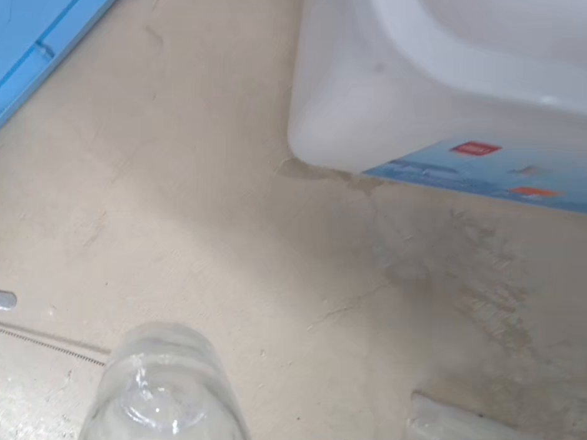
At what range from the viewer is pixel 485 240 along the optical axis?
0.340 meters

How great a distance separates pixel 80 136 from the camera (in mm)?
264

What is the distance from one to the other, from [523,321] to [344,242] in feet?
0.427

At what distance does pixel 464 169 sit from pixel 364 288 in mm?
93

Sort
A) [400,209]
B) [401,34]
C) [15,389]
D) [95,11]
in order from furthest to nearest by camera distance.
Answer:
1. [400,209]
2. [95,11]
3. [15,389]
4. [401,34]

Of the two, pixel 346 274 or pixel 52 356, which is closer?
pixel 52 356

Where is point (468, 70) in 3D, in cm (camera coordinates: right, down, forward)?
(4.4, -3.8, 13.8)

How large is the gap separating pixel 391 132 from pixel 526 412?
0.225 metres

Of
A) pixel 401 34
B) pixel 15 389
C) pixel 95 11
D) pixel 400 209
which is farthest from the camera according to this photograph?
pixel 400 209

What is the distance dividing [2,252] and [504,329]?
342 millimetres

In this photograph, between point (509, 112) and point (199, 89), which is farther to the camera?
point (199, 89)

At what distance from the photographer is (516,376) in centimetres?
33.5

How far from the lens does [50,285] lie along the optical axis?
0.807 ft

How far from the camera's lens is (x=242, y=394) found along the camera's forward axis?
10.90 inches

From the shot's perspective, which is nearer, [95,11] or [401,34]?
[401,34]

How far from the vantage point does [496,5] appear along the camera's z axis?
0.359 meters

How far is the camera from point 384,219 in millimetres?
320

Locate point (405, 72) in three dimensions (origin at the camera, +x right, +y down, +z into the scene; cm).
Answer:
(2.9, -3.9, 13.8)

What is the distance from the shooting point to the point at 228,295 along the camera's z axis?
282mm

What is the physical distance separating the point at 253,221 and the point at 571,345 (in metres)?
0.228

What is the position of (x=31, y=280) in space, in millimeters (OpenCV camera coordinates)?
(-170, 37, 242)

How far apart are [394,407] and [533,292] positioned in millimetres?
121

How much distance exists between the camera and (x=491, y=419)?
1.070 feet
